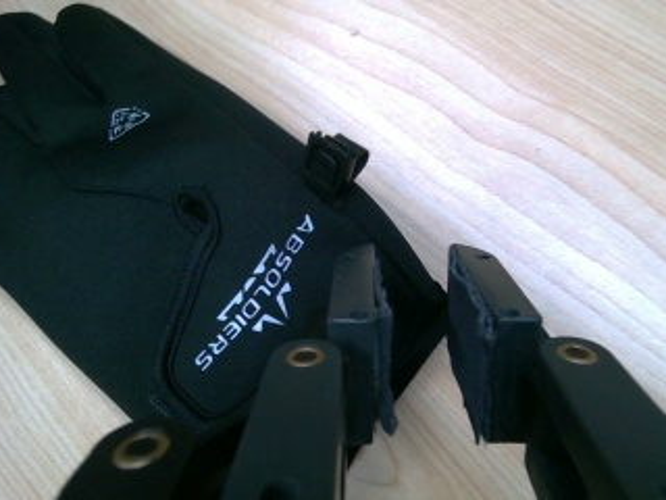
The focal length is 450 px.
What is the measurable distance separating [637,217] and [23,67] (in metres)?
0.232

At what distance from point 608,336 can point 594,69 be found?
10.5cm

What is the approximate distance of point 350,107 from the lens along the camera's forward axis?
181 millimetres

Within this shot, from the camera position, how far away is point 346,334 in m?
0.073

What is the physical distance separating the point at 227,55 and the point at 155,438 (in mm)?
177

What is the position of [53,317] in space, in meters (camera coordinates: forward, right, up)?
(0.153, -0.089, -0.022)

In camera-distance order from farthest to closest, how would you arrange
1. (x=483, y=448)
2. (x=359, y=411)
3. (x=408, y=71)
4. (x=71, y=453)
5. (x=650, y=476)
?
(x=408, y=71), (x=71, y=453), (x=483, y=448), (x=359, y=411), (x=650, y=476)

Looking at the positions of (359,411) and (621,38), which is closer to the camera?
(359,411)

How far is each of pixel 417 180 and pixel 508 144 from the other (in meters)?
0.038

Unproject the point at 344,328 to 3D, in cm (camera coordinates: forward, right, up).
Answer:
(7.3, 0.2, -1.3)

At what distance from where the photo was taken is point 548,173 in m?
0.160

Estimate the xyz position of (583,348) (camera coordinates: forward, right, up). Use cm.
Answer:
(6.7, 3.9, -1.5)

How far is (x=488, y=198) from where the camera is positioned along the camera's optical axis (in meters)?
0.161

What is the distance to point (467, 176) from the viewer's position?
6.49 inches

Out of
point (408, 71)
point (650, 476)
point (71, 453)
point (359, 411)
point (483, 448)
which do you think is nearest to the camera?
point (650, 476)

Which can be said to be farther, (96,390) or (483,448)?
(96,390)

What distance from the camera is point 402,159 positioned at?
17.1cm

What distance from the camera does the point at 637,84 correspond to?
0.165 meters

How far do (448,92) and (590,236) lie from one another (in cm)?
7.7

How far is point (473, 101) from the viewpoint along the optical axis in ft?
0.569

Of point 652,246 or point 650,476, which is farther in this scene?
point 652,246

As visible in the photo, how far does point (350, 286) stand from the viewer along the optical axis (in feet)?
0.273

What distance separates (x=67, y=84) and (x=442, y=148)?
14.1cm
